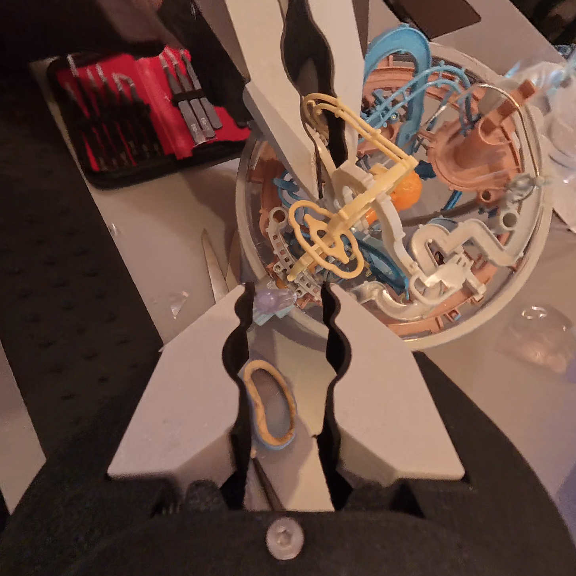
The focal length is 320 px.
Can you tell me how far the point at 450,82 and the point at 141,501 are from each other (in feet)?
0.867

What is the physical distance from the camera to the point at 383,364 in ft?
0.285

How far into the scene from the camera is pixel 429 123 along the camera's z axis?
0.233m

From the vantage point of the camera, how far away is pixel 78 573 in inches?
1.64

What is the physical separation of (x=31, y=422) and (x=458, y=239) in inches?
13.02

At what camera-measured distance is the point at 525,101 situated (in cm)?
19.2

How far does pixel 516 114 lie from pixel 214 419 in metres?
0.246

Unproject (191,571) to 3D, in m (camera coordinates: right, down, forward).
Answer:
(-0.014, 0.041, 0.042)

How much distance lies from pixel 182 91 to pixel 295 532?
408 millimetres

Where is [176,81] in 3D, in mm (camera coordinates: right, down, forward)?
(-117, -215, 363)

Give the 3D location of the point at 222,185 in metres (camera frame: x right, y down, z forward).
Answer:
(-0.066, -0.099, 0.333)

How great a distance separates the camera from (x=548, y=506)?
5.4 centimetres

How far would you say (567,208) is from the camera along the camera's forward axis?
362 millimetres

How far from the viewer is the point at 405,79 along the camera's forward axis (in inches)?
9.27

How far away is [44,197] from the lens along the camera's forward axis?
28.4cm

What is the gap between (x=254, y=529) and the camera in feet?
0.153

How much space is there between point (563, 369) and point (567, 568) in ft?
1.098
